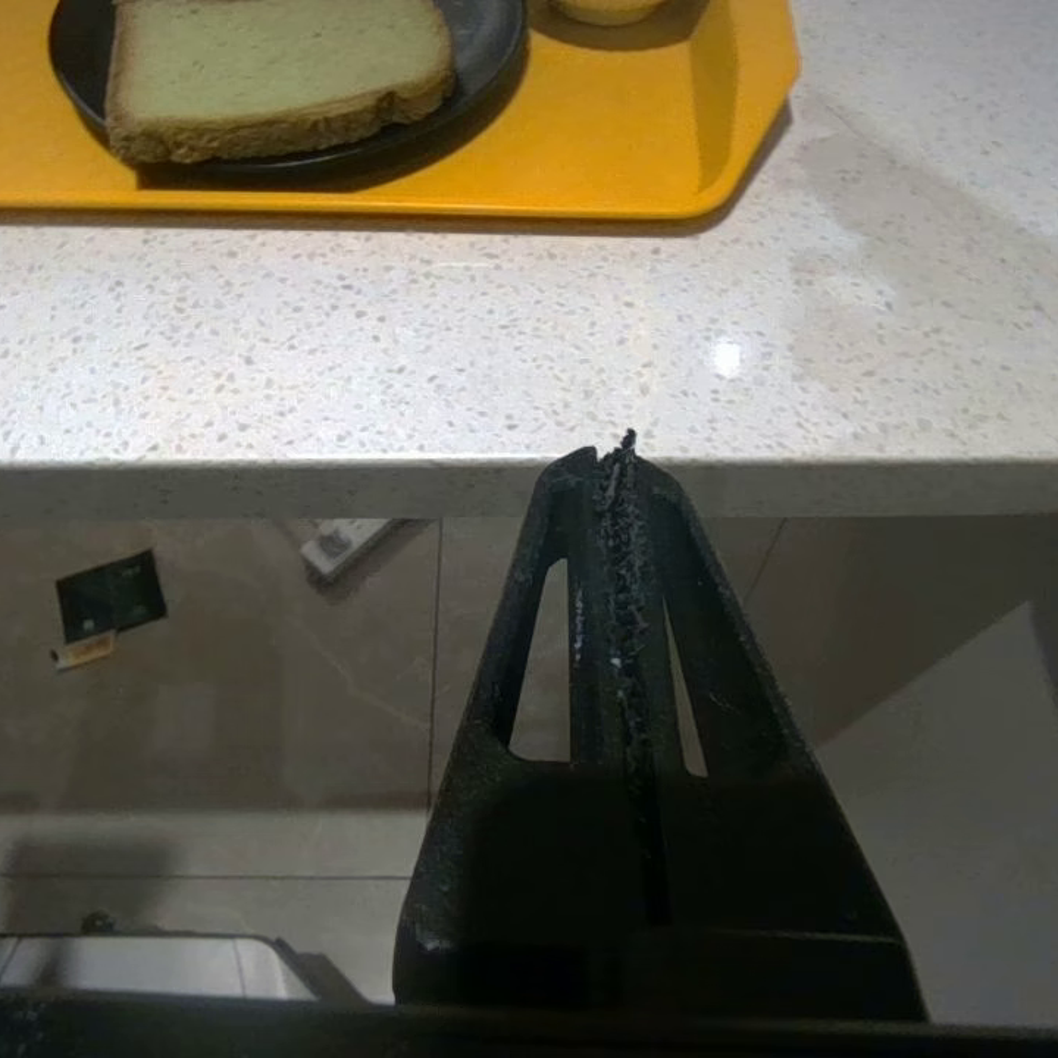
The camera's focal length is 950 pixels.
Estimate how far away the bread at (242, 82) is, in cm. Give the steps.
Actual size: about 13.3 cm
Edge pixels: (109, 82), (453, 82)
Size in the image = 453 - 109 = 344 px
Depth = focal length * actual size / size in the image = 950 * 13.3 / 344 = 36.7 cm
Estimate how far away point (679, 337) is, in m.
0.353
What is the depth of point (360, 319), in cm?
35.6
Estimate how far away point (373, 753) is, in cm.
115.6
